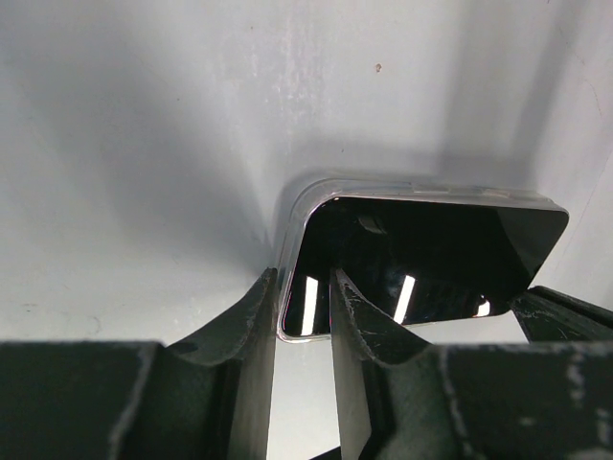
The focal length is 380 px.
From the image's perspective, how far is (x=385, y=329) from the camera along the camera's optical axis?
0.279 feet

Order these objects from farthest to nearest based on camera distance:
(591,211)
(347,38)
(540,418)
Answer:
(591,211) → (347,38) → (540,418)

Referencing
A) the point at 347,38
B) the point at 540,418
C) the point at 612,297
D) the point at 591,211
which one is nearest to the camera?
the point at 540,418

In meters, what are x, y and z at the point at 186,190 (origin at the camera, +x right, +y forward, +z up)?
(-0.039, 0.121, 0.012)

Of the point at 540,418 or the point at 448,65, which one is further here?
the point at 448,65

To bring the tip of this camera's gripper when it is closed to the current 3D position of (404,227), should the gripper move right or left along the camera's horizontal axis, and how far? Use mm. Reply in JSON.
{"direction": "right", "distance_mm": 41}

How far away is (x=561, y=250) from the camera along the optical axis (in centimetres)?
23.9

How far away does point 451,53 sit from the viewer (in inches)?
5.32

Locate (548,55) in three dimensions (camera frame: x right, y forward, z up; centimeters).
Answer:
(10.1, 15.4, 7.1)

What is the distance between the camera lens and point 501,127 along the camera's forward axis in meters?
0.16

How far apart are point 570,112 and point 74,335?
0.23m

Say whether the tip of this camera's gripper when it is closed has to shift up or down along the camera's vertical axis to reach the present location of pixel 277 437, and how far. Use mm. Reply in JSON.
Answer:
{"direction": "down", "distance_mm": 107}

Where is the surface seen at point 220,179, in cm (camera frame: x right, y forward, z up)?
(-2.9, 12.4, 1.6)

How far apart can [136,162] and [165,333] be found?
0.07m

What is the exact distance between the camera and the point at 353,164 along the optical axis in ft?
0.47

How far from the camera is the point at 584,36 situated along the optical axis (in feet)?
0.52

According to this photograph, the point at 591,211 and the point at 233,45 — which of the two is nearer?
the point at 233,45

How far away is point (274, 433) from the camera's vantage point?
20.9 cm

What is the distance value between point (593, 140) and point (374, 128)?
0.14m

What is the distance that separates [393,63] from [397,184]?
4.6cm

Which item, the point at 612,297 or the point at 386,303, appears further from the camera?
the point at 612,297

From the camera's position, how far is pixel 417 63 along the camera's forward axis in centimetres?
13.2

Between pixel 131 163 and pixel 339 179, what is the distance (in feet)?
0.23

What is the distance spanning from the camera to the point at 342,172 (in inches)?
5.58

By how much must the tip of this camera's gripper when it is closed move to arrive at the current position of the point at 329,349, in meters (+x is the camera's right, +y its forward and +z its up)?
(0.013, 0.041, -0.045)

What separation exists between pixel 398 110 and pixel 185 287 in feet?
0.34

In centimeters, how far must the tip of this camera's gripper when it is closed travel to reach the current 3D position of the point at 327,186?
3.6
